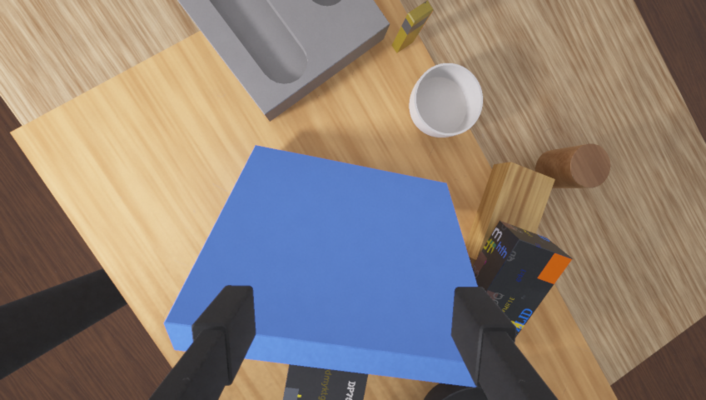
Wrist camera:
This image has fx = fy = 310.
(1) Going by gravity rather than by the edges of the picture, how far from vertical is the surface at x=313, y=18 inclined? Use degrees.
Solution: approximately 90°
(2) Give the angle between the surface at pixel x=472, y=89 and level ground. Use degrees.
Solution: approximately 86°
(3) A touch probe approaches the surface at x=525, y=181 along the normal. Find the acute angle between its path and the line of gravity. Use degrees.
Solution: approximately 0°
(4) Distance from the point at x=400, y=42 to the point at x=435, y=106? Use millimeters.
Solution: approximately 60 millimeters
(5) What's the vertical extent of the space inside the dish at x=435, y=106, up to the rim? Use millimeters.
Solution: approximately 21 millimeters
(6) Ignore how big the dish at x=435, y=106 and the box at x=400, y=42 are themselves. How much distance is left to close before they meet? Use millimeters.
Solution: approximately 29 millimeters
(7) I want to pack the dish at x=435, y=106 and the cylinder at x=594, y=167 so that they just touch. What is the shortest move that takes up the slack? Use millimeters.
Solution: approximately 79 millimeters
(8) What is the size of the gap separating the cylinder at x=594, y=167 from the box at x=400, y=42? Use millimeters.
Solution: approximately 157 millimeters
